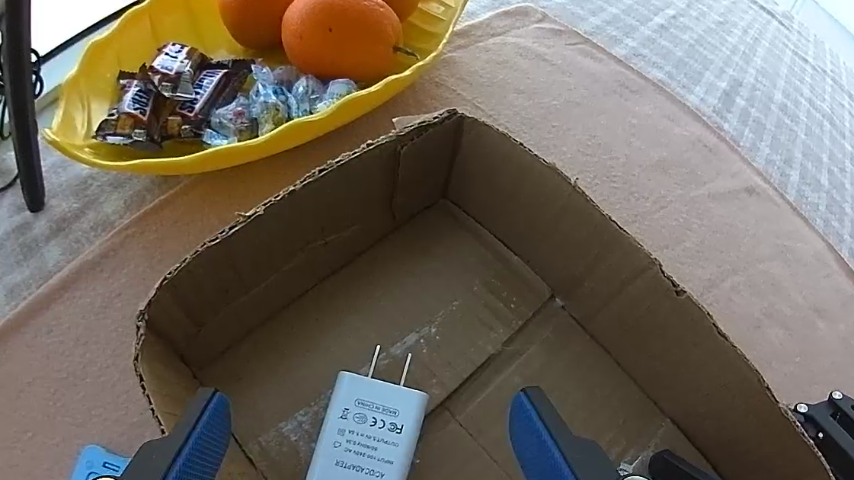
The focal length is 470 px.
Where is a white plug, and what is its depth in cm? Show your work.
Location: (372, 417)
Edges: (326, 412), (417, 439)
Apparent size = sqrt((417 - 326)^2 + (439 - 412)^2) = 95 px
Real size ≈ 3.4 cm
Distance from the camera = focal length * real size / apparent size = 470 * 3.4 / 95 = 16.8 cm
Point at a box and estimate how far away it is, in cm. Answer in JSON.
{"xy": [440, 242], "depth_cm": 22.8}
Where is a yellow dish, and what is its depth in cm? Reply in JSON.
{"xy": [182, 12], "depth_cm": 29.6}
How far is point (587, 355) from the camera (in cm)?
20.1
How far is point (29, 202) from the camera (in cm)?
24.3
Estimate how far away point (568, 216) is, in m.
0.183
